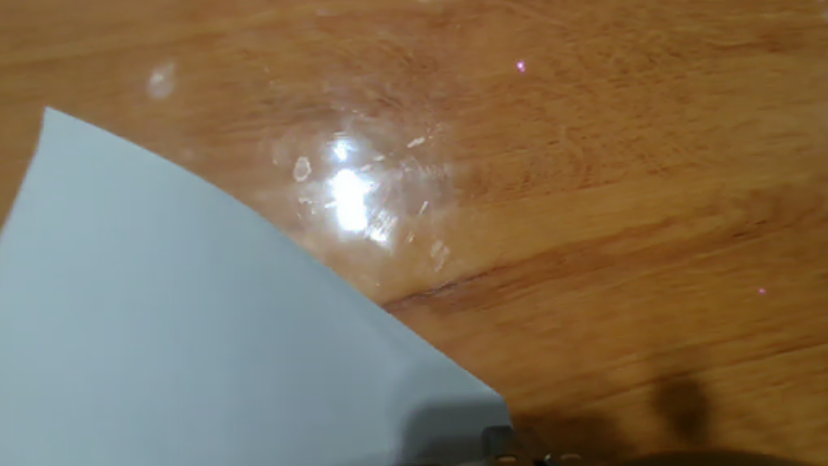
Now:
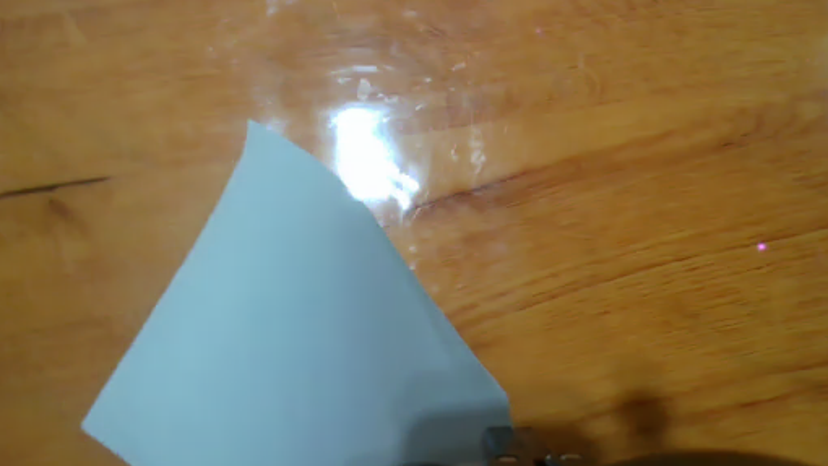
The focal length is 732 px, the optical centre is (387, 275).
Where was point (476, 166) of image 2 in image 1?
[437, 261]
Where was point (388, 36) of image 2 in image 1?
[331, 105]
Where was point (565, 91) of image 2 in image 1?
[544, 171]
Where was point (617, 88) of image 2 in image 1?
[607, 167]
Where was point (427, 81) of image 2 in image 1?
[379, 160]
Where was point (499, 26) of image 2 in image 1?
[464, 94]
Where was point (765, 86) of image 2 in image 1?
[784, 165]
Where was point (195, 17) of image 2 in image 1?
[96, 82]
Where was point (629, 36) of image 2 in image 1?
[620, 105]
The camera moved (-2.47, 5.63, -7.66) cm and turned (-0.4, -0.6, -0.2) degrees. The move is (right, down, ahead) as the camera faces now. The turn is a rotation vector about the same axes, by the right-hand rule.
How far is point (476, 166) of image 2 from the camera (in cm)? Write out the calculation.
Match in image 1: (437, 261)
Lens distortion: small
Corrected for the turn = (437, 261) rotated by (0.4, 0.6, 0.2) degrees = (445, 256)
Disparity in y = 256 - 166 = 90 px
Pixels from centre = 256 - 275 = -19 px
Depth = (focal length · move down - pixels from centre · move ahead) / disparity = (732 · 5.63 - (-19) · (-7.66)) / 90 = (4121.16 - 145.54) / 90 = 3975.62 / 90 = 44.2 cm
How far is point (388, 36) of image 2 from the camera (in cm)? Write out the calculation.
Match in image 1: (331, 105)
Lens distortion: small
Corrected for the turn = (331, 105) rotated by (0.4, 0.6, 0.2) degrees = (339, 100)
Disparity in y = 100 - 36 = 64 px
Pixels from centre = 100 - 275 = -175 px
Depth = (focal length · move down - pixels from centre · move ahead) / disparity = (732 · 5.63 - (-175) · (-7.66)) / 64 = (4121.16 - 1340.5) / 64 = 2780.66 / 64 = 43.4 cm
